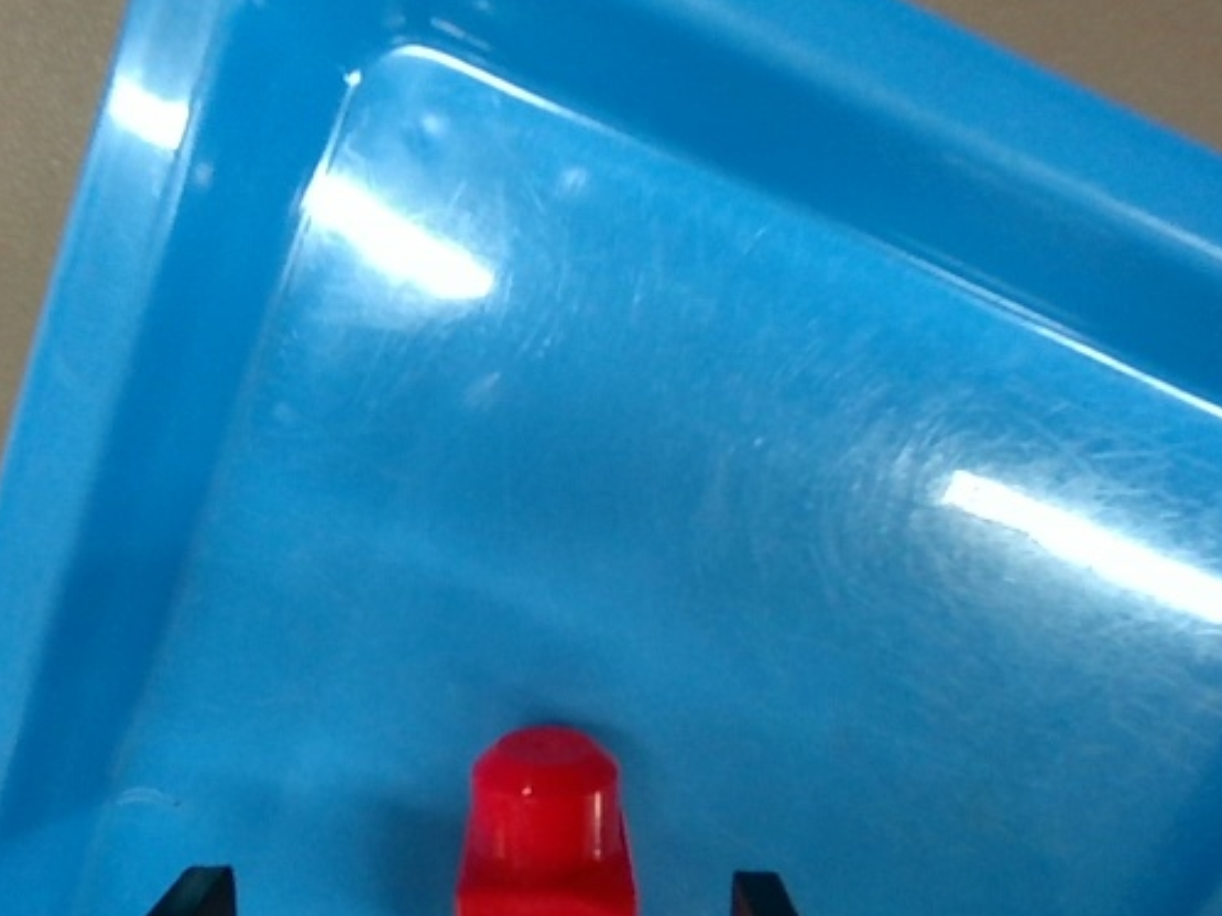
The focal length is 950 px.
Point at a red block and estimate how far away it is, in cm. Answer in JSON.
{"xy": [547, 897], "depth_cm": 15.2}
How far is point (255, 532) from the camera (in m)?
0.170
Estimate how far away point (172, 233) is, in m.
0.130
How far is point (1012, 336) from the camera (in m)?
0.163
